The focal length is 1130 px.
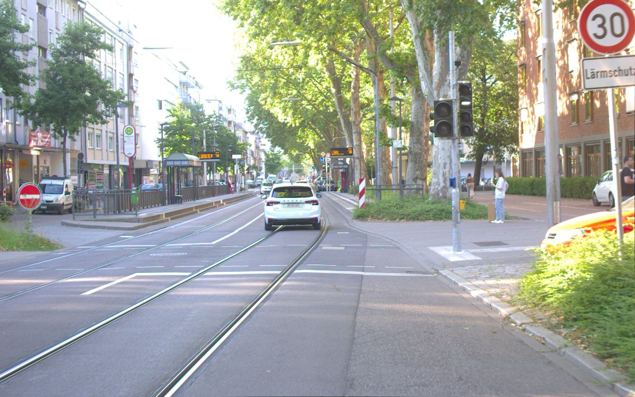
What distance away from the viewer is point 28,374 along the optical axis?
9107 mm

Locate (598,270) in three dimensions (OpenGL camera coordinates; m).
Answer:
(2.76, -0.74, -11.03)

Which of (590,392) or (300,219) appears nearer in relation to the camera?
(590,392)

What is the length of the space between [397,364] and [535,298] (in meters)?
3.65

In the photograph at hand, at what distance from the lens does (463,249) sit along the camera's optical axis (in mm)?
23229

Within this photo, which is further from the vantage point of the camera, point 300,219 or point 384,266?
point 300,219

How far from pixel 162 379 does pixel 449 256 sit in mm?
14126

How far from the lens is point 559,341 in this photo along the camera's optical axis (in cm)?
1067

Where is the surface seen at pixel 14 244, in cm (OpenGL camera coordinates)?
(-707, -117, -2663)

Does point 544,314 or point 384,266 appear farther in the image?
point 384,266

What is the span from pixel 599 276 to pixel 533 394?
3185mm

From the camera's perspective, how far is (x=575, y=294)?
35.2ft

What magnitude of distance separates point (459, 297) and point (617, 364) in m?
5.87

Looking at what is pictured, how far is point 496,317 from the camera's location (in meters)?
12.8

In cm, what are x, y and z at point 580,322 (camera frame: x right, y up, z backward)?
(265, -127, -1132)

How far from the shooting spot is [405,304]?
46.5ft

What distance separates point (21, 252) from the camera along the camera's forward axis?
25554 mm

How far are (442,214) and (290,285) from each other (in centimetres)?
2056

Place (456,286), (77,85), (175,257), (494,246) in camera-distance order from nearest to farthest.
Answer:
(456,286)
(175,257)
(494,246)
(77,85)

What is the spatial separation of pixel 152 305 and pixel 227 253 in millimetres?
9555

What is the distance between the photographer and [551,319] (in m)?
12.1

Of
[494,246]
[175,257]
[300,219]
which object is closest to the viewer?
[175,257]

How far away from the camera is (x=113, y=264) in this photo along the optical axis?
21.0 m
